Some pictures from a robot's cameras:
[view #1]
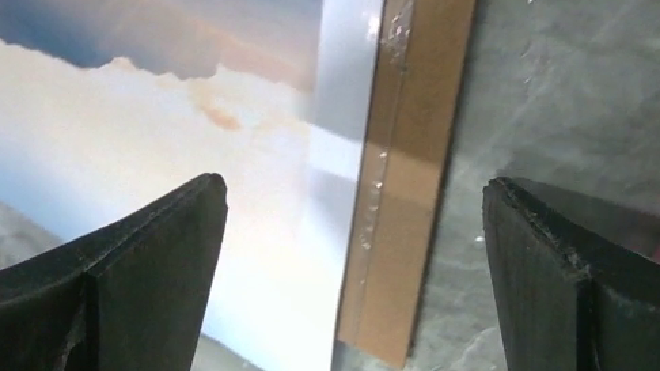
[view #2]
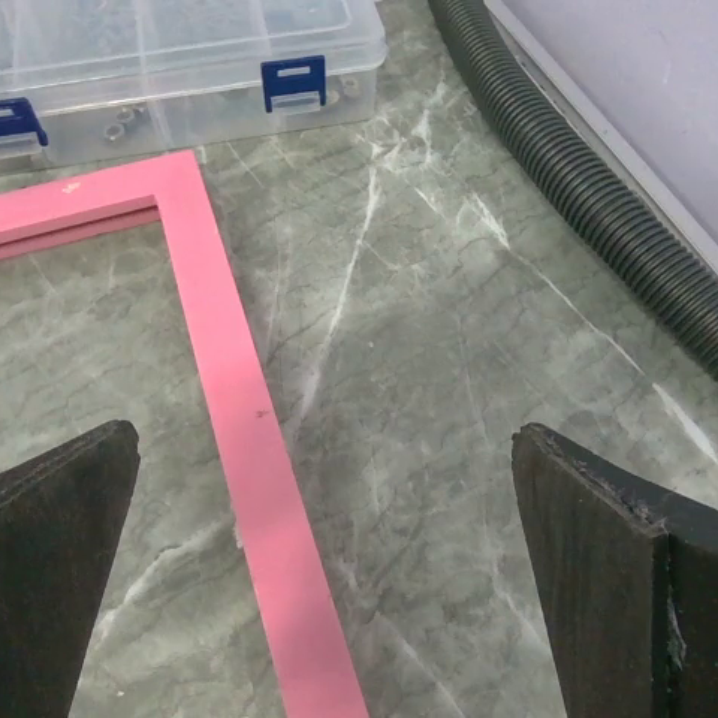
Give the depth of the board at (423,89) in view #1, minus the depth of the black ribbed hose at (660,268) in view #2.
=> -3.4 inches
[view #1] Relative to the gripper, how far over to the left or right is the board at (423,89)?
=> right 0.7 inches
